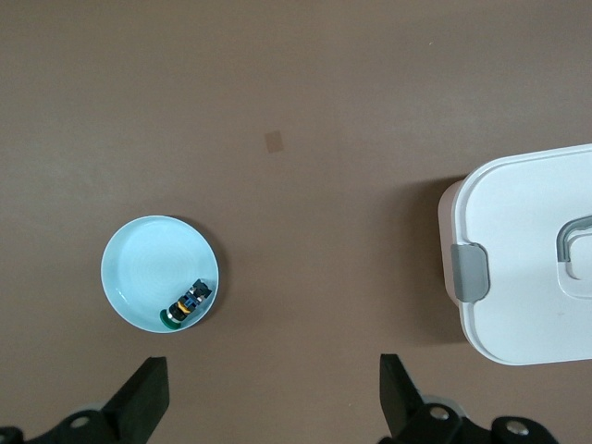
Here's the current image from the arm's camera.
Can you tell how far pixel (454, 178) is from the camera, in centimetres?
That's 52.9 centimetres.
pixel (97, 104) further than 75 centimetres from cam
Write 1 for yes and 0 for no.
0
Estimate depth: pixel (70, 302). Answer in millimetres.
Around 582 millimetres.
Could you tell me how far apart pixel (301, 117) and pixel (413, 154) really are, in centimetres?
roughly 17.4 centimetres
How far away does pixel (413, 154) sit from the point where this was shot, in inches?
Maybe 20.8 inches.
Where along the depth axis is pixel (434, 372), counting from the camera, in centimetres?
I'd say 56.0 centimetres.
